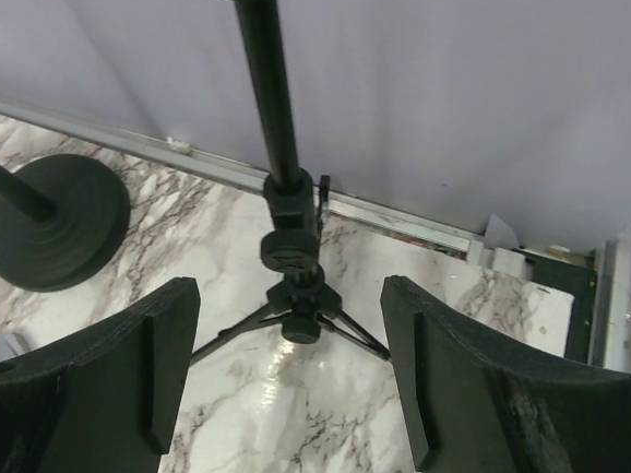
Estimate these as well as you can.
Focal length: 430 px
What is the depth value of the spot at pixel (540, 15)?
7.0 inches
Give me the depth of the spot at pixel (123, 213).
12.5 inches
which of the spot at pixel (412, 414) and the spot at pixel (145, 192) does the camera see from farther away
the spot at pixel (145, 192)
